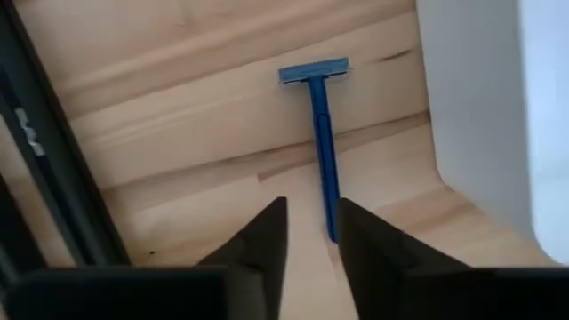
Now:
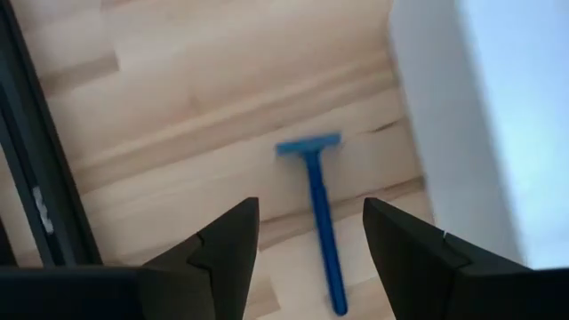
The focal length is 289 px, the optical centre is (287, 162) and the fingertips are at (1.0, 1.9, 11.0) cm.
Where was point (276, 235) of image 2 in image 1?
[277, 165]
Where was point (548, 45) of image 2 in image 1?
out of view
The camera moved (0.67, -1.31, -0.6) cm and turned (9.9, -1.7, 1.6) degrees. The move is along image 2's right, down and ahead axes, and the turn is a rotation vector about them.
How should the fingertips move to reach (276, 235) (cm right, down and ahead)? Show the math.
Match in image 1: (277, 165)
Lens distortion: small
Corrected for the turn = (277, 165) rotated by (-9.9, 1.7, -1.6) degrees = (286, 216)
Shift in y = 216 - 235 = -19 px
Pixels from centre = 216 - 162 = 54 px
Depth = (focal length * move down - pixels from centre * move ahead) / shift = (289 * (-1.31) - 54 * (-0.6)) / (-19) = (-378.59 - (-32.4)) / (-19) = -346.19 / (-19) = 18.2 cm
Right of the camera = (x - centre x) * depth / focal length = (276 - 287) * 18.2 / 289 = -0.7 cm
Down from the camera = (y - centre y) * depth / focal length = (235 - 162) * 18.2 / 289 = 4.6 cm
Offset = (right, down, depth) - fingertips = (-0.7, 4.6, 18.2) - (1.0, 1.9, 11.0) = (-1.7, 2.7, 7.2) cm
Would closing now pinch that exact spot? no
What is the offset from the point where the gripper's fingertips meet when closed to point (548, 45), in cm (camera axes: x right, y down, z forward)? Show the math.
Match in image 1: out of view, so can't triangulate
Estimated depth ~ 9.2 cm
Right of the camera ~ 8.5 cm
Down from the camera ~ -3.8 cm
Offset = (right, down, depth) - fingertips = (8.5, -3.8, 9.2) - (1.0, 1.9, 11.0) = (7.5, -5.7, -1.8) cm
Would closing now pinch that exact spot? no
